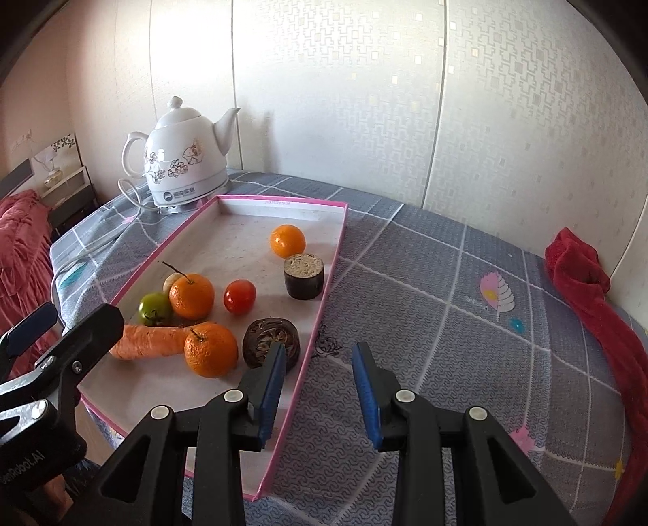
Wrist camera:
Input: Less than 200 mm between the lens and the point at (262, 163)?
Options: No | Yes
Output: No
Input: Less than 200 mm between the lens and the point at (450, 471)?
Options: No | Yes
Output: Yes
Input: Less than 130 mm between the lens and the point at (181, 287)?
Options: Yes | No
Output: No
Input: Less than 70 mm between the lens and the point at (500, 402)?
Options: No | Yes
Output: No
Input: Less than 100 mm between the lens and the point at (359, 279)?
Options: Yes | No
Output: No
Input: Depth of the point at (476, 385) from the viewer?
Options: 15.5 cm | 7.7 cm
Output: 15.5 cm
